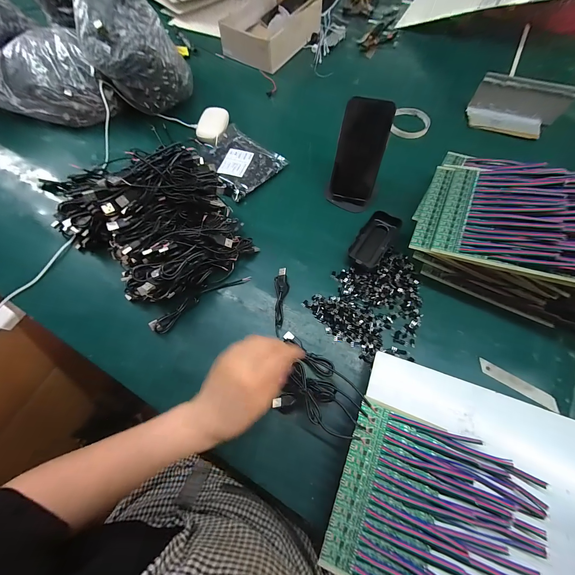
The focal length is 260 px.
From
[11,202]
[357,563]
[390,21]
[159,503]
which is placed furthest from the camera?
[390,21]

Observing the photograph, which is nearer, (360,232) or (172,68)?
(360,232)

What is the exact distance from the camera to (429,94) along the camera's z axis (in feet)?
1.960

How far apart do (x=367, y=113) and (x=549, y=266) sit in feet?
1.038

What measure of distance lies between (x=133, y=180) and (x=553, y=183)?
0.553m

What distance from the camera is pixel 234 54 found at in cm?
65.8

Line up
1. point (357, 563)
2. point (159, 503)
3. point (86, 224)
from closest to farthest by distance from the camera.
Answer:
1. point (357, 563)
2. point (159, 503)
3. point (86, 224)

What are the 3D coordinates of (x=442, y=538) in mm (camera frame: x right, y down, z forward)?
(154, 249, 262)

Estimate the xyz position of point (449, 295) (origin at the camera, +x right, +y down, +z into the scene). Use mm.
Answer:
(250, 13, 407)

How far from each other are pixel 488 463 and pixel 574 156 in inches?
23.89

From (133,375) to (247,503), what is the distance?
0.750ft

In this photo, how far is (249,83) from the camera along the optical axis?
63.1cm

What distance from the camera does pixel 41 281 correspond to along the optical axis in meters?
0.427

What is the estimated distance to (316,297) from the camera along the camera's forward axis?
40.8cm

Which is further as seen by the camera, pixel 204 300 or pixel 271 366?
pixel 204 300

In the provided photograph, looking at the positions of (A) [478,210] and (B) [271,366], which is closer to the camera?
(B) [271,366]

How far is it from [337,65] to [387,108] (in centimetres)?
37.4

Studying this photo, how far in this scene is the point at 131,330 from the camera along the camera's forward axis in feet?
1.303

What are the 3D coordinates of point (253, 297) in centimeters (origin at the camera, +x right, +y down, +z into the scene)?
(-5.3, 1.6, 41.2)

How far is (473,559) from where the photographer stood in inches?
9.94

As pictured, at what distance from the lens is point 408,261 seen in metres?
0.431

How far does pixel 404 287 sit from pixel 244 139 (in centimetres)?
43.1

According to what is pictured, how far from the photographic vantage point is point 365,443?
0.300 meters
